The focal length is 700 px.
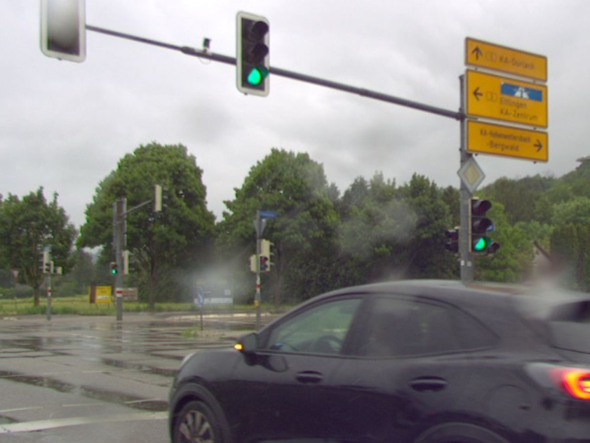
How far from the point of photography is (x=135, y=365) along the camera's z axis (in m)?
15.3

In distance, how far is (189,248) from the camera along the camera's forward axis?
54371 millimetres

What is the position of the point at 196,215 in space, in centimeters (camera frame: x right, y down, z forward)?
(-691, -35, 5230)

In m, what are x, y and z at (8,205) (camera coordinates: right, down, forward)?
(-21.72, -1.05, 57.71)

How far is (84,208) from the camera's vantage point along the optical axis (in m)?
51.8

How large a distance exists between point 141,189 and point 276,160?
371 inches

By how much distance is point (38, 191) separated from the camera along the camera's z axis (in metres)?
56.0

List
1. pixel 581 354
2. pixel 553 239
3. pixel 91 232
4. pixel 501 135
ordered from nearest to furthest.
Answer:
pixel 581 354, pixel 501 135, pixel 91 232, pixel 553 239

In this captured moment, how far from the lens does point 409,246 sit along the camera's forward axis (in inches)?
2143

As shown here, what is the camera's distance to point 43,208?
182 feet

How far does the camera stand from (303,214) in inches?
2142

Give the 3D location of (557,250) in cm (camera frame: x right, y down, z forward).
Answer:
(2709, 283, 6933)

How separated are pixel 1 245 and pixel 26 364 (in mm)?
43100

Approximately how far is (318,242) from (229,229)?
7.04 m

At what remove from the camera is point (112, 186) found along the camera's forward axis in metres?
51.7

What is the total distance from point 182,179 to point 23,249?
1349cm

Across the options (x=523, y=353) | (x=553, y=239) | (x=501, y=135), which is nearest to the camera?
(x=523, y=353)

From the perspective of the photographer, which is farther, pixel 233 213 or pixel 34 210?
pixel 34 210

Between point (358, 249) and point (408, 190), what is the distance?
6102 mm

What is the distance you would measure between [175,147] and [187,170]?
3558mm

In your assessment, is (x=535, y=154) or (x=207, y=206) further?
(x=207, y=206)

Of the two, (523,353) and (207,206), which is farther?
(207,206)

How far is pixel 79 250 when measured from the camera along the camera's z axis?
52619 millimetres
